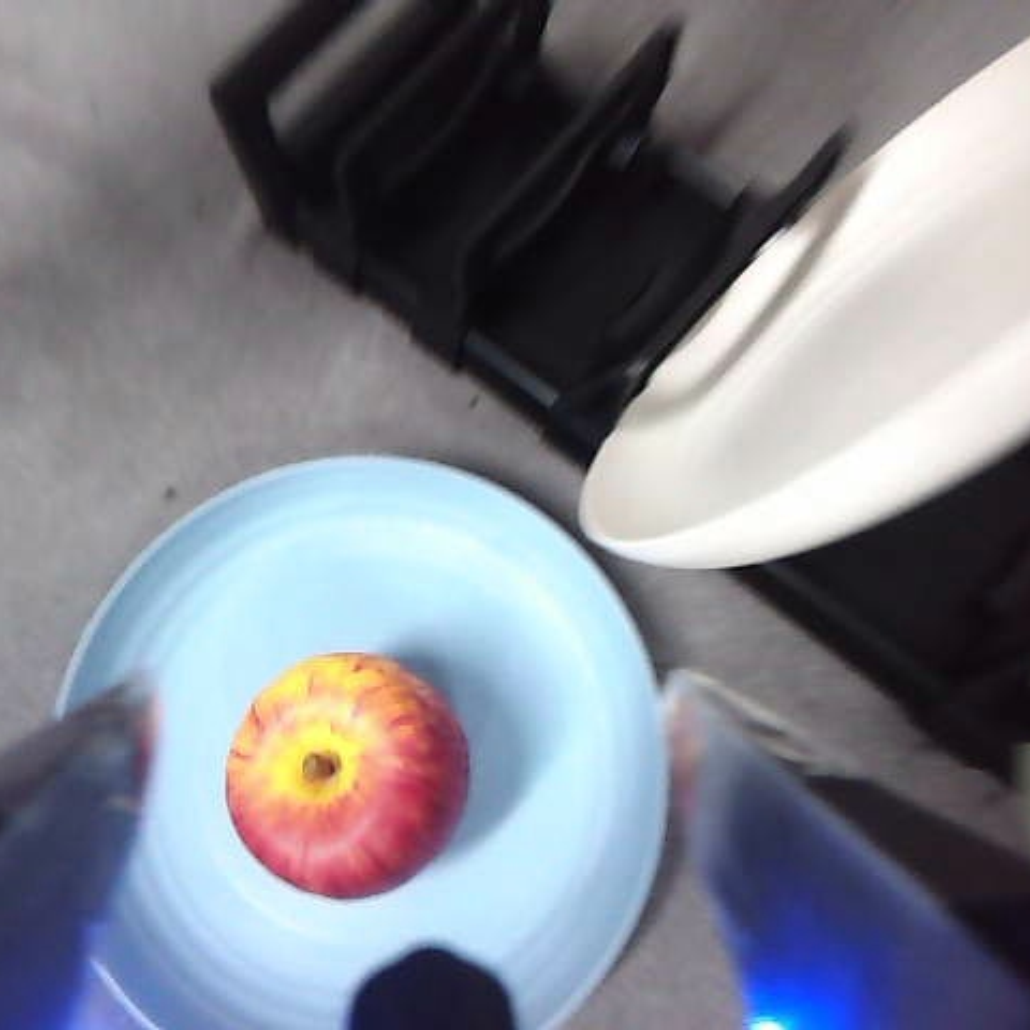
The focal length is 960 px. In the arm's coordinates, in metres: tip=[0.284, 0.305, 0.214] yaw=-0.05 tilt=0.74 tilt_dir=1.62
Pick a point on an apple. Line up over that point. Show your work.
Apple: at (346, 775)
Where the gripper would land: (458, 793)
Offset right in the picture ≈ -0.030 m
Offset up in the picture ≈ 0.003 m
Picture right, in the arm's axes = (cos(yaw), sin(yaw)) = (cos(-0.05), sin(-0.05)) = (0.999, -0.050)
Picture up, in the arm's axes = (-sin(yaw), cos(yaw)) = (0.050, 0.999)
Move = offset right × picture right + offset up × picture up = -0.030 × (0.999, -0.050) + 0.003 × (0.050, 0.999) = (-0.030, 0.004) m
Target = tip + move = (0.284, 0.305) + (-0.030, 0.004) = (0.254, 0.309) m
Distance to move = √((-0.030)² + 0.004²) = 0.030 m
Lined up already (within 0.02 m)? 0.030 ≥ 0.02, so no
